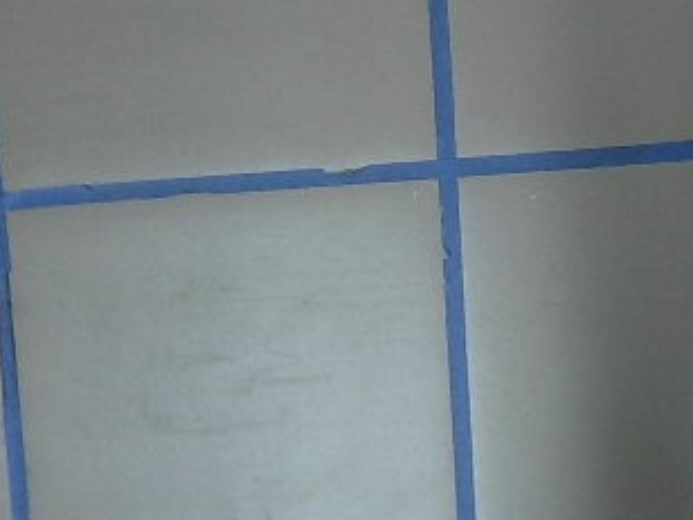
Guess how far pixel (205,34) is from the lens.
~21.7 inches
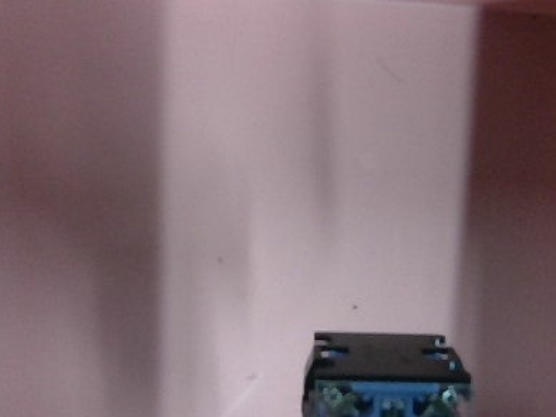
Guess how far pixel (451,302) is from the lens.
~9.7 inches
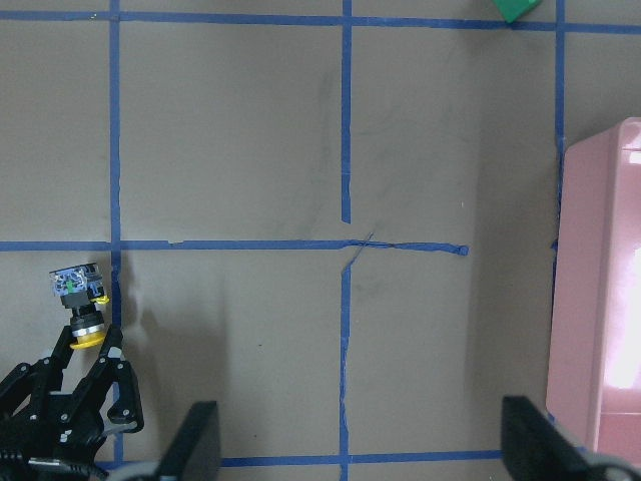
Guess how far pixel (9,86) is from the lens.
~18.7 inches
